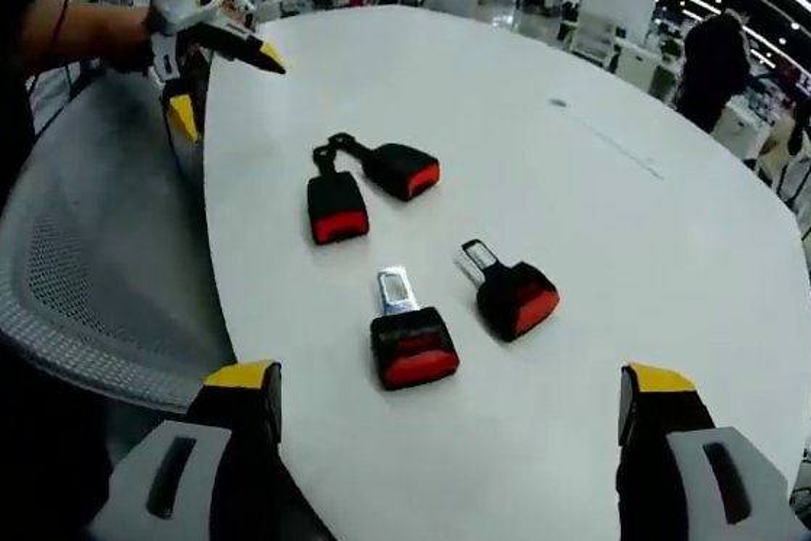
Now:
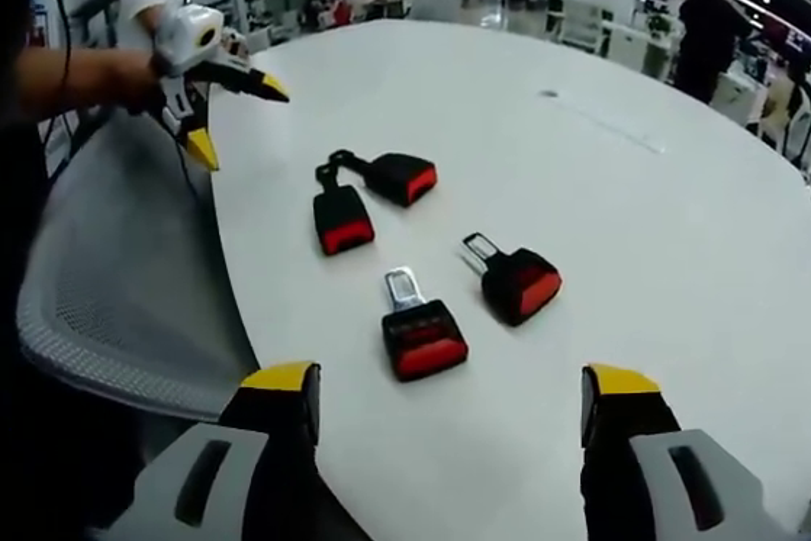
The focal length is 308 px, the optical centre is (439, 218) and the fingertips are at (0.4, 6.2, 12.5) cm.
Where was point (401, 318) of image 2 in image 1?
[391, 323]
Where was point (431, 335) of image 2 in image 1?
[422, 345]
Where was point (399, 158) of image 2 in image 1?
[402, 150]
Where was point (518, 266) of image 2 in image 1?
[517, 279]
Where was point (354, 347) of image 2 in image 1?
[339, 349]
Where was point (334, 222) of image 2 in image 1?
[328, 210]
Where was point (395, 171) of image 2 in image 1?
[397, 163]
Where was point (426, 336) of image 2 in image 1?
[417, 345]
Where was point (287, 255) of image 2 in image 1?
[276, 241]
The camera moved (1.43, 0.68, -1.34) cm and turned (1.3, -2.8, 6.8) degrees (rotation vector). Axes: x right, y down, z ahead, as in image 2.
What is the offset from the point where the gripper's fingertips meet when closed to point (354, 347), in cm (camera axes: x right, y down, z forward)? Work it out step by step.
In image 1: (339, 349)
Lens distortion: large, but it has little effect on this depth
With the camera's turn undone = (339, 349) rotated by (-1.3, 2.8, -6.8) degrees = (371, 366)
Shift in y = 366 - 347 = 19 px
Pixels from centre = 366 - 218 = 148 px
Depth = (focal length · move down - pixels from centre · move ahead) / shift = (308 · 0.68 - 148 · (-1.34)) / 19 = (209.44 - (-198.32)) / 19 = 407.76 / 19 = 21.5 cm
Right of the camera ≈ -6.4 cm
Down from the camera ≈ 9.9 cm
From the fingertips = (right, down, depth) - fingertips = (-6.4, 9.9, 21.5) - (0.4, 6.2, 12.5) = (-6.8, 3.7, 9.0) cm
Between the fingers? no
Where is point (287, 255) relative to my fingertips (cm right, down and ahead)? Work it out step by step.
In image 1: (276, 241)
Lens distortion: too large to triangulate
Depth ≈ 27.7 cm
Right of the camera ≈ -14.9 cm
Down from the camera ≈ 3.7 cm
From the fingertips = (right, down, depth) - fingertips = (-14.9, 3.7, 27.7) - (0.4, 6.2, 12.5) = (-15.3, -2.5, 15.2) cm
Between the fingers? no
